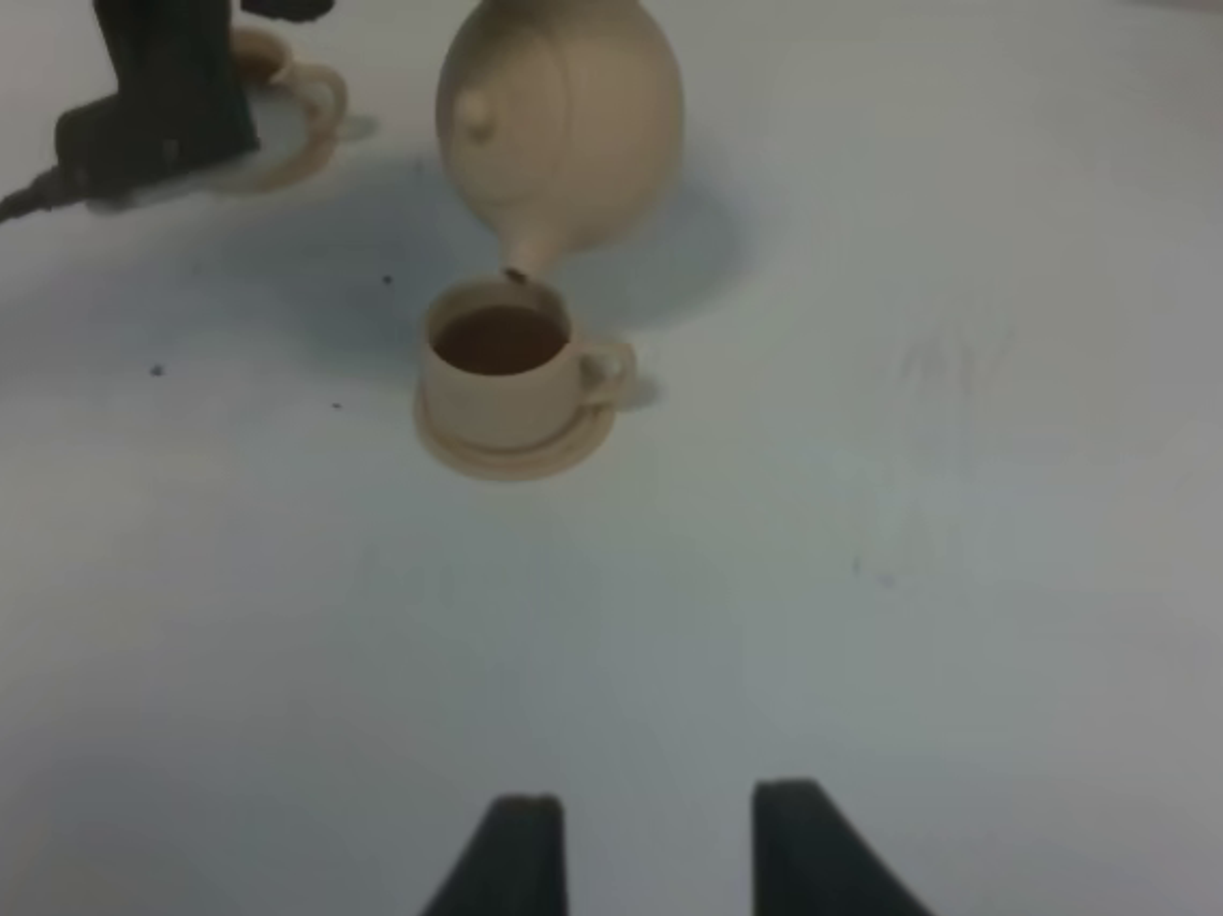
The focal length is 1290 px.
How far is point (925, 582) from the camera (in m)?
0.428
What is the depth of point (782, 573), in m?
0.431
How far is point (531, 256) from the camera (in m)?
0.443
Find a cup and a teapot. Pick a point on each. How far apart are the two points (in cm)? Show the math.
Cup: pixel (511, 380), depth ~ 42.7 cm
Teapot: pixel (561, 91), depth ~ 40.8 cm
Gap in the image plane ~ 9.0 cm
Depth gap = 42.7 - 40.8 = 1.9 cm
Distance = sqrt(gap in the image plane**2 + depth gap**2) = sqrt(9.0**2 + 1.9**2) = 9.2 cm
